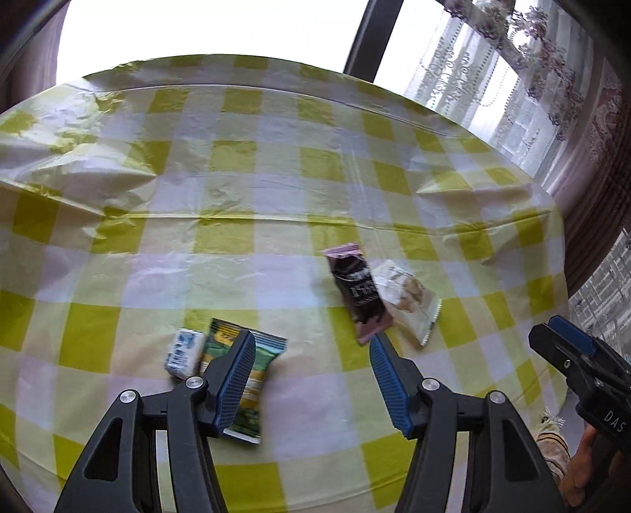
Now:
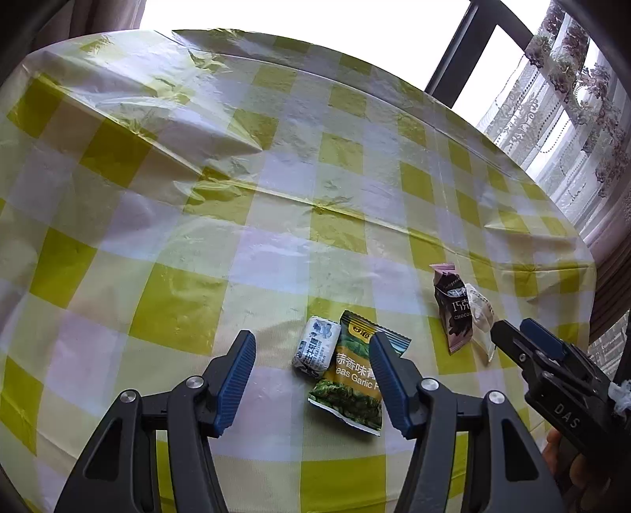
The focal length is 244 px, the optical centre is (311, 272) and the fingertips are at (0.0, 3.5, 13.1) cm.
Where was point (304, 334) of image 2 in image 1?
[170, 346]
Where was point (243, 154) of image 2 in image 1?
[137, 185]
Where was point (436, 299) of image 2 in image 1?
[337, 286]
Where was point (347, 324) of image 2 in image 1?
[215, 332]
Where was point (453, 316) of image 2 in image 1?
[354, 302]
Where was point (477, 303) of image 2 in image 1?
[396, 280]
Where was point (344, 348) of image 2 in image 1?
[207, 356]
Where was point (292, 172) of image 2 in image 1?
[181, 189]
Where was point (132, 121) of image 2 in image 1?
[42, 185]
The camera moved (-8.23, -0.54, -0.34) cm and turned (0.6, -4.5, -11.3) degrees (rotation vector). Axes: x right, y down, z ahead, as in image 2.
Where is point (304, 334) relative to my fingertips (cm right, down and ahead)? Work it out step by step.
In image 1: (170, 346)
Lens distortion: too large to triangulate
Depth by eye ~ 14.2 cm
Right of the camera = (x - centre x) * depth / focal length = (304 - 311) * 14.2 / 244 = -0.4 cm
Down from the camera = (y - centre y) * depth / focal length = (334 - 272) * 14.2 / 244 = 3.6 cm
From the fingertips = (right, down, depth) - fingertips = (-0.4, 3.6, 14.2) - (0.0, 3.5, 13.1) = (-0.4, 0.1, 1.1) cm
If I closed now, would that point be between the fingertips? maybe
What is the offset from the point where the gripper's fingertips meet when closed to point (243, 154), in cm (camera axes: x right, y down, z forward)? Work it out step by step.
In image 1: (137, 185)
Lens distortion: too large to triangulate
Depth by eye ~ 22.9 cm
Right of the camera ~ -7.2 cm
Down from the camera ~ -12.6 cm
From the fingertips = (right, down, depth) - fingertips = (-7.2, -12.6, 22.9) - (0.0, 3.5, 13.1) = (-7.2, -16.1, 9.8) cm
If I closed now, would that point be between the fingertips? no
